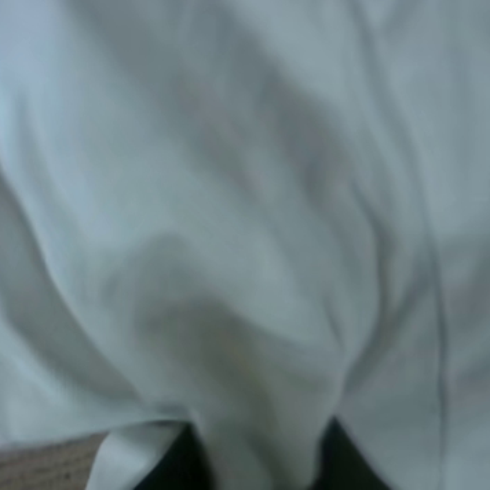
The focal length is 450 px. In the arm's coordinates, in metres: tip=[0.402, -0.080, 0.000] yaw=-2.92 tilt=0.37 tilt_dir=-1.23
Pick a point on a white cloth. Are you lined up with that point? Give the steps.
White cloth: pixel (291, 209)
Where the gripper would land: (264, 375)
Error right in the picture ≈ 0.006 m
Error up in the picture ≈ 0.042 m
Picture right, in the arm's axes = (cos(yaw), sin(yaw)) = (cos(-2.92), sin(-2.92)) = (-0.976, -0.220)
Picture up, in the arm's axes = (-sin(yaw), cos(yaw)) = (0.220, -0.976)
Move = error right × picture right + error up × picture up = 0.006 × (-0.976, -0.220) + 0.042 × (0.220, -0.976) = (0.003, -0.042) m
Goal = tip + move = (0.402, -0.080) + (0.003, -0.042) = (0.405, -0.122) m
Length of the move = √(0.003² + (-0.042)²) = 0.042 m
Lined up (within 0.02 m)? 0.042 ≥ 0.02, so no
